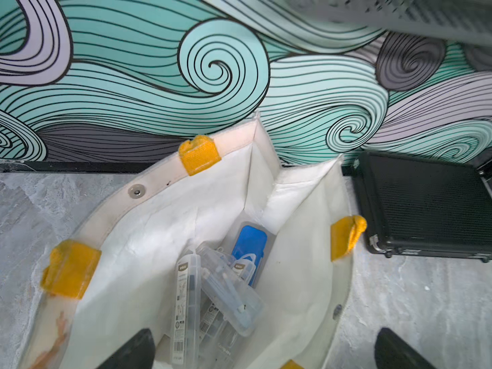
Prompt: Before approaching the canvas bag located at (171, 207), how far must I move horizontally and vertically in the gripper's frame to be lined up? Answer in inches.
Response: The in-plane displacement from the gripper axis to the canvas bag located at (171, 207) amounts to 4.1 in to the left and 1.1 in down.

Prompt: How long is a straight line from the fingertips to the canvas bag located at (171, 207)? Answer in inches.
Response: The canvas bag located at (171, 207) is 7.8 in away.

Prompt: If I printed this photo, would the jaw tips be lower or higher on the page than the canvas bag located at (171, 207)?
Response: In the photo, the jaw tips appear lower than the canvas bag located at (171, 207).

